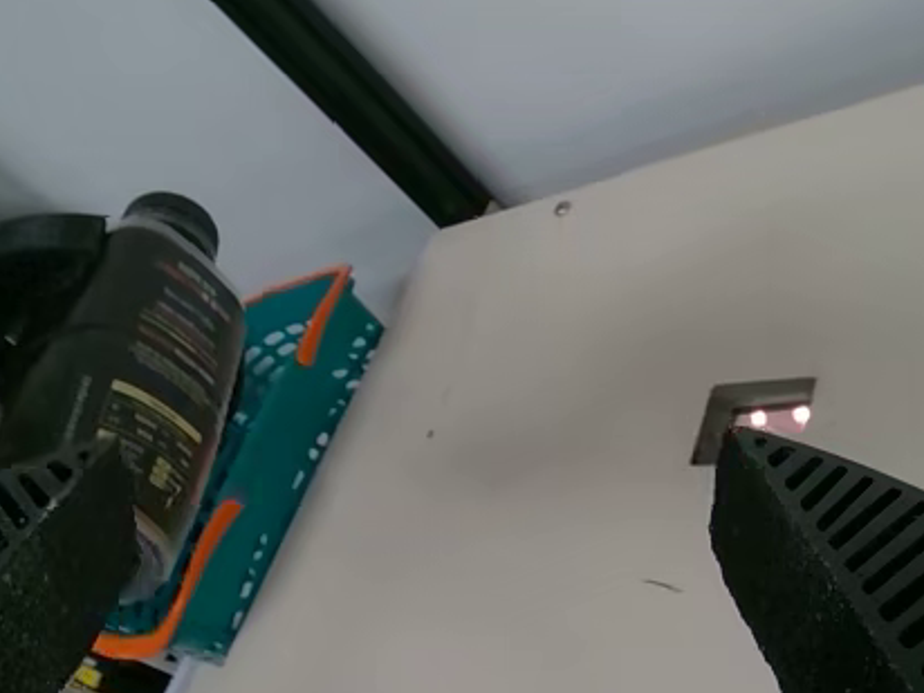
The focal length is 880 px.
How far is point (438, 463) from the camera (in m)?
0.627
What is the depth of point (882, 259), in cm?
45.4
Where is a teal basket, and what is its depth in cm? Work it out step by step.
Pixel: (301, 380)
Edges: (169, 651), (334, 270)
Size in the image = √((334 − 169)² + (651 − 270)²) = 415 px
True size ≈ 37.3 cm
Distance = focal length × true size ÷ size in the image = 880 × 37.3 ÷ 415 = 79.1 cm
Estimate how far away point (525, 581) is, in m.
0.512
